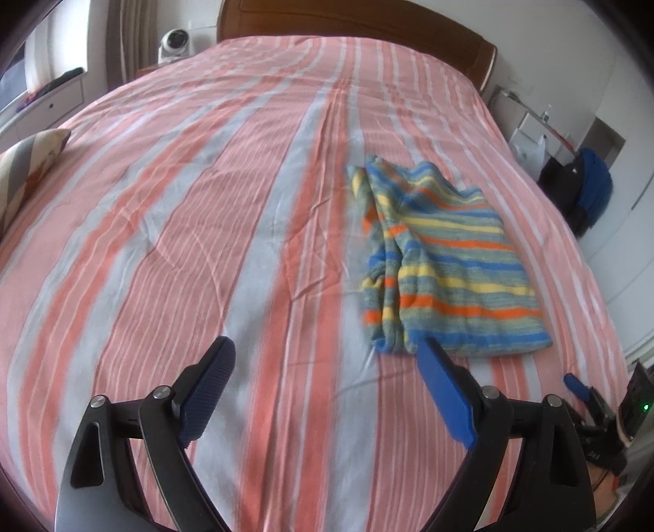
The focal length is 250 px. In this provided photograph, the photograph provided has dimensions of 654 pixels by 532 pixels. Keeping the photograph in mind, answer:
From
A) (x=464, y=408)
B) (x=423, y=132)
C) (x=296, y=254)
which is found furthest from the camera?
(x=423, y=132)

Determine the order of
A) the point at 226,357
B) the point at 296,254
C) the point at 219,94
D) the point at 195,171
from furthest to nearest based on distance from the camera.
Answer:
1. the point at 219,94
2. the point at 195,171
3. the point at 296,254
4. the point at 226,357

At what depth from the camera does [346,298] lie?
0.637ft

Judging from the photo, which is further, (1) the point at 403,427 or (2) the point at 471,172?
(2) the point at 471,172

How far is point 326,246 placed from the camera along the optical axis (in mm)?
222

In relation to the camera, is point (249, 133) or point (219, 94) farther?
point (219, 94)

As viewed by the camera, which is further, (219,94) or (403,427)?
(219,94)

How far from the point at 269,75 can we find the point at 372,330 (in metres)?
0.747

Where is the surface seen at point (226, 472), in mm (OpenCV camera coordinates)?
(-59, 121, 107)

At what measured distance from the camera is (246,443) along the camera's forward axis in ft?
0.398

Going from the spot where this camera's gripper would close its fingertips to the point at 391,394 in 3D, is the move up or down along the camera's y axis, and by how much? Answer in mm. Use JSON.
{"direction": "down", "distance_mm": 51}

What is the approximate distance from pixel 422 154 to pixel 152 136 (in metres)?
0.461

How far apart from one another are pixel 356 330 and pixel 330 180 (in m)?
0.177

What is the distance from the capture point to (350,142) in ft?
1.157

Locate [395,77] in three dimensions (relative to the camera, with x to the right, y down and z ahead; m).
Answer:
(0.345, -0.942, 0.942)

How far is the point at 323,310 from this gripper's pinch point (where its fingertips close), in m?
0.055

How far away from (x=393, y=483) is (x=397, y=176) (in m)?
0.315

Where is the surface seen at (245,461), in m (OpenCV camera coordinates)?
(-0.048, 0.115, 0.114)

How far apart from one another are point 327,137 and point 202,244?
0.252 m

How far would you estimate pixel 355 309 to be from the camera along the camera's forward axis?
190mm

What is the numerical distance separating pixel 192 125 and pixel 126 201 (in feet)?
0.611

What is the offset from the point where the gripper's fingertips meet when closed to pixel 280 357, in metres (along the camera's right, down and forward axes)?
(-0.029, 0.022, 0.028)

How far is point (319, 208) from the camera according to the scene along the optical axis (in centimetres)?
24.8

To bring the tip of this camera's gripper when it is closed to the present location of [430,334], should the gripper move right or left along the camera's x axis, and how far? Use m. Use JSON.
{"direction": "right", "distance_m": 0.073}

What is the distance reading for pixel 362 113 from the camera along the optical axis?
47.5 cm

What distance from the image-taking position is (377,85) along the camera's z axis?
2.507ft

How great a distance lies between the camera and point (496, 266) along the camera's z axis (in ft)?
0.700
